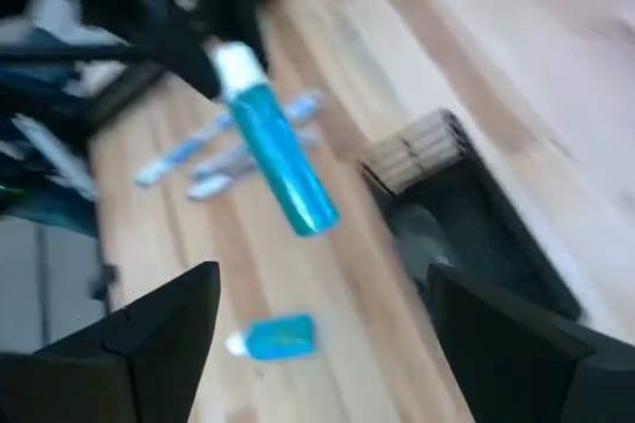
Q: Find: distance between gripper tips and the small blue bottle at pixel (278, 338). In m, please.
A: approx 0.282 meters
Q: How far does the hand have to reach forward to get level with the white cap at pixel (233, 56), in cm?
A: 8.4 centimeters ahead.
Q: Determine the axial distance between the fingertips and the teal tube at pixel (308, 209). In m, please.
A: Around 0.058 meters to go.
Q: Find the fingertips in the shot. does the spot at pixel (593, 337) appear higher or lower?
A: In the shot, the spot at pixel (593, 337) appears lower than the fingertips.
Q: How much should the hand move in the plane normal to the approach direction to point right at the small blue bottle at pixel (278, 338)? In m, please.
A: Go 0.020 meters to the left and 0.189 meters down.
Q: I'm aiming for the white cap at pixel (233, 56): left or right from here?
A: Pretty sure it's left.
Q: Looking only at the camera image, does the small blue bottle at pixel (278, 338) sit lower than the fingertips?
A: Yes.
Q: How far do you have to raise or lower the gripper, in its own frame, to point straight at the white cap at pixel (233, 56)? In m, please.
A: The TCP, moving up or down in gripper coordinates to center on the white cap at pixel (233, 56), needs to go 0.061 meters up.
